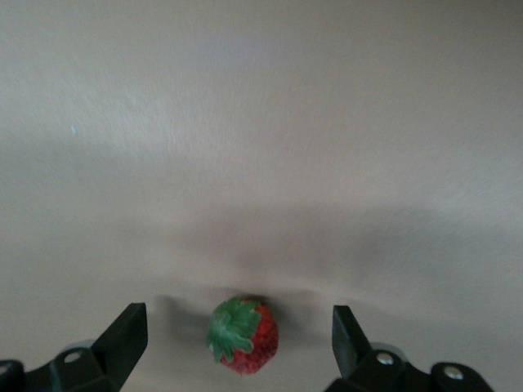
(1) How wide is the small red strawberry from the gripper's point of view?
Solution: The breadth of the small red strawberry is about 3.4 centimetres.
(2) how far away is the small red strawberry from the camera in this shot
Solution: The small red strawberry sits 13.8 centimetres from the camera.
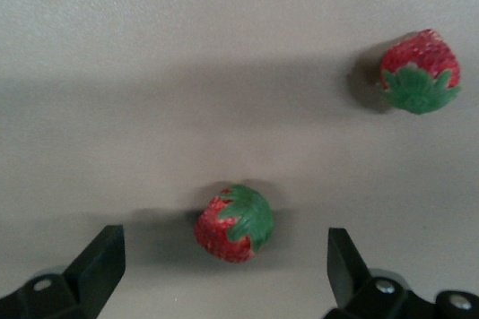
(3) How wide is the strawberry at 235,224 from the gripper's point of view?
Solution: The breadth of the strawberry at 235,224 is about 3.3 centimetres.
(4) how far away is the strawberry at 235,224 from the camera in this shot
Solution: The strawberry at 235,224 sits 14.3 centimetres from the camera.
